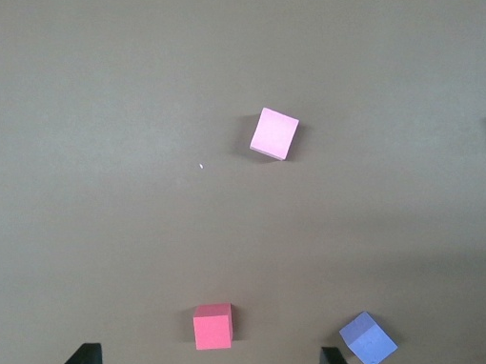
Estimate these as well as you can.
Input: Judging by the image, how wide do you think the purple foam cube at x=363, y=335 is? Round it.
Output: 8 cm
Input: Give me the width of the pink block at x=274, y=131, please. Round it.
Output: 6 cm
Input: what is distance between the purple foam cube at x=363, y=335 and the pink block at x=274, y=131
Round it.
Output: 37 cm
